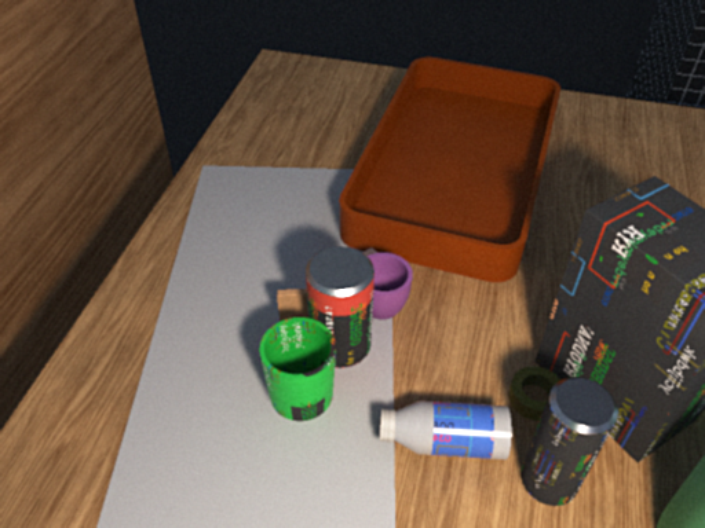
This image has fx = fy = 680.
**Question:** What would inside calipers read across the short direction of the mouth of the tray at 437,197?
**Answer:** 21.2 cm

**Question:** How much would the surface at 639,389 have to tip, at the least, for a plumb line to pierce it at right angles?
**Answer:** 90°

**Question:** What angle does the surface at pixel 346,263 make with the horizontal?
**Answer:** 0°

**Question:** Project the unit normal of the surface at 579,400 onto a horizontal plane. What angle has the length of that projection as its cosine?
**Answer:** 90°

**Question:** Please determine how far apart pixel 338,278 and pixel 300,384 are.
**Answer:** 10.4 cm

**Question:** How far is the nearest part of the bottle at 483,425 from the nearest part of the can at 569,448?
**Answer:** 1.5 cm

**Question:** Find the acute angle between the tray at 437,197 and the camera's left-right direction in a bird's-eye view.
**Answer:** 71°

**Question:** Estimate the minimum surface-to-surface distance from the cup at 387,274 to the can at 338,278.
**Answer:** 0.9 cm

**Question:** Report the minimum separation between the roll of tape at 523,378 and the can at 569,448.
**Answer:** 3.8 cm

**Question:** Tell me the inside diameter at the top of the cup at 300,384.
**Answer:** 6.3 cm

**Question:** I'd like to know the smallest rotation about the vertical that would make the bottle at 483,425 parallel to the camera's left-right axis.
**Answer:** 4°

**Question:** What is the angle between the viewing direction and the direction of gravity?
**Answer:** 44°

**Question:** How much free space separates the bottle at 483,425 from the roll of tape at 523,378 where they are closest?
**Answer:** 2.5 cm

